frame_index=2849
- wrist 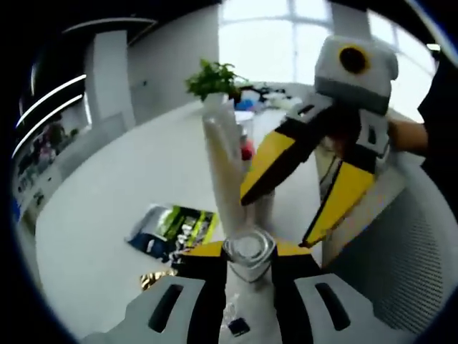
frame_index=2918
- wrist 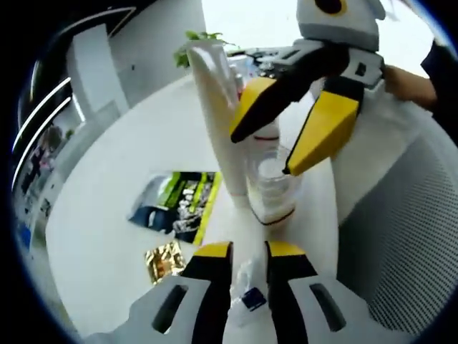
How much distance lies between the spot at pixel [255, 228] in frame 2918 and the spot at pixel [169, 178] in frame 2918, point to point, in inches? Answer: 6.8 in
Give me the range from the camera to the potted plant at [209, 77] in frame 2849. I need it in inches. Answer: 32.1 in
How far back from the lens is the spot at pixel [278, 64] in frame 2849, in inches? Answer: 69.3 in
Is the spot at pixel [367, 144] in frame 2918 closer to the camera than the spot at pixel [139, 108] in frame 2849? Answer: Yes
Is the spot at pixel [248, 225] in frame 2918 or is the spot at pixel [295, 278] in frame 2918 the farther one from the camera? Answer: The spot at pixel [248, 225] in frame 2918
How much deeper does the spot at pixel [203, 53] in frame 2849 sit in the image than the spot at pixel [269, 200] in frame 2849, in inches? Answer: 63.5 in
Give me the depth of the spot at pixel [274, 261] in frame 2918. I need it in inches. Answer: 3.1 in
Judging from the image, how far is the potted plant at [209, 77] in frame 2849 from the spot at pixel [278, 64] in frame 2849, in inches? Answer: 62.0 in
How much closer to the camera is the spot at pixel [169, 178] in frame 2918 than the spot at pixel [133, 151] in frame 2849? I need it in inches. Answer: 10.2 in
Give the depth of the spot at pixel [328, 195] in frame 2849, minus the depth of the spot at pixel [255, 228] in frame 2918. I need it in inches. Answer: -4.5 in
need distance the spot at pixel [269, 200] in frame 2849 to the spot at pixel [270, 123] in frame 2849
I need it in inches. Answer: 21.5 in
